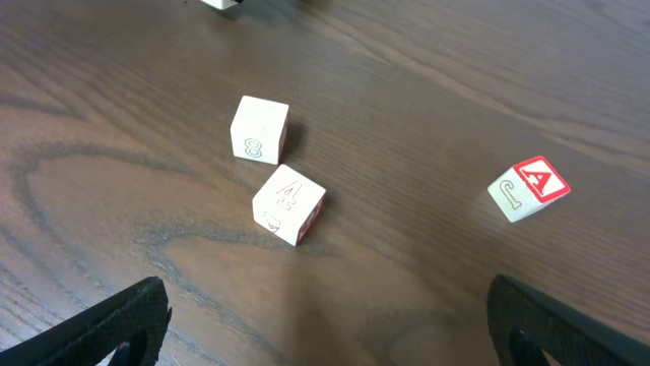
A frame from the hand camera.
Hey, is the hand aimed at the white block @ (287,201) to within about 0.04m? (Y/N)

Y

What's the remaining forward stroke to the white block @ (287,201)? Use meters.

0.083m

